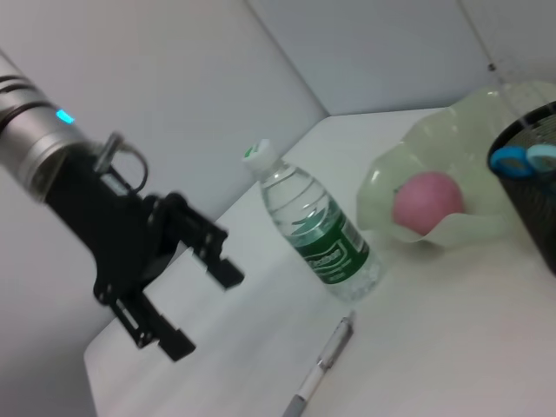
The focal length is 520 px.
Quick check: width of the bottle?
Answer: 6.0 cm
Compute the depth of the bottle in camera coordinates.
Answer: 47.9 cm
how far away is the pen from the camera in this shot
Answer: 46.2 cm
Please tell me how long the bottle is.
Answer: 18.1 cm
